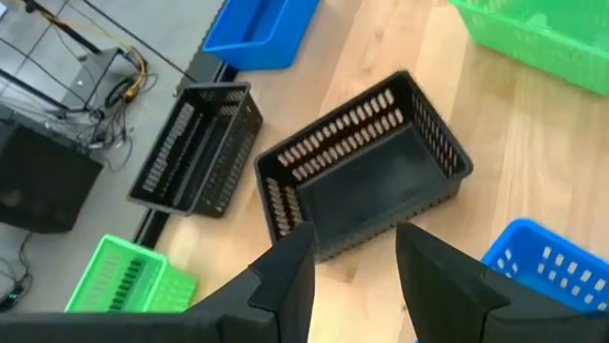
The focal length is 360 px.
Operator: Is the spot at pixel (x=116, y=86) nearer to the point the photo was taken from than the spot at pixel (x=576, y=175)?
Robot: no
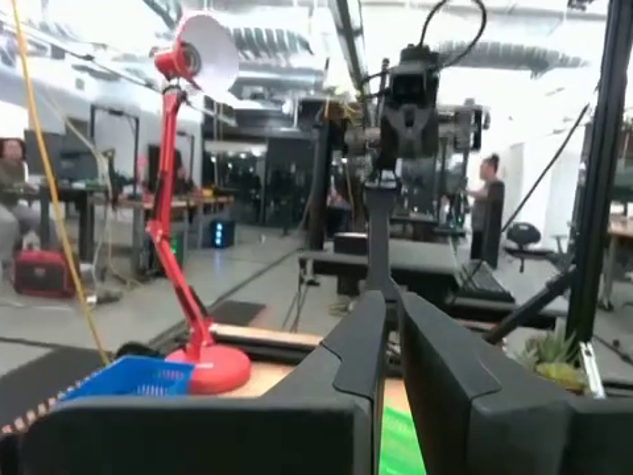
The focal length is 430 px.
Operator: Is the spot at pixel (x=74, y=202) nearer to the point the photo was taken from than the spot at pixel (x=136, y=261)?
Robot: yes
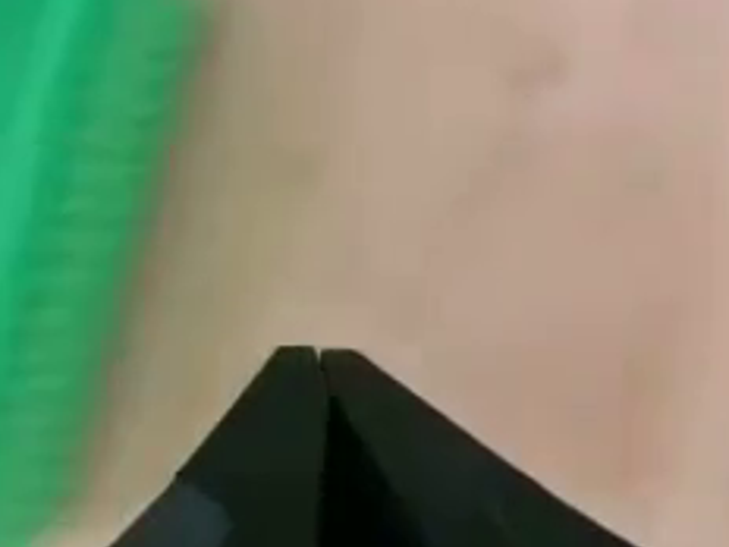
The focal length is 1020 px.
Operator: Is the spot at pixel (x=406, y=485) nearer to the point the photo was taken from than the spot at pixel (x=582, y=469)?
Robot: yes
